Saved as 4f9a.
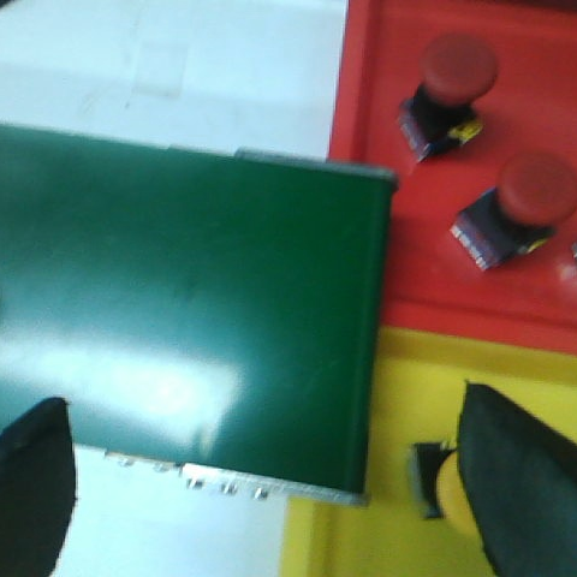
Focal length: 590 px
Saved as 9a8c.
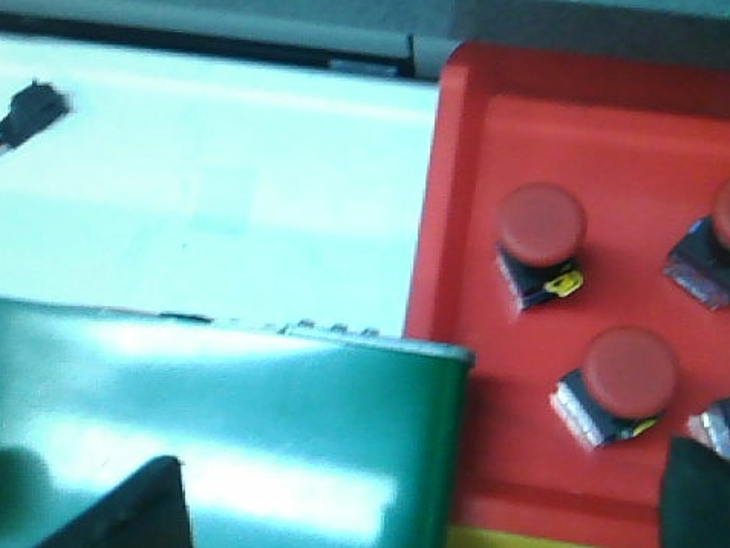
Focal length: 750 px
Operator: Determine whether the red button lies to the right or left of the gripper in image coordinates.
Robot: right
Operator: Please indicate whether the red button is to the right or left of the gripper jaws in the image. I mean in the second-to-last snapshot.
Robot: right
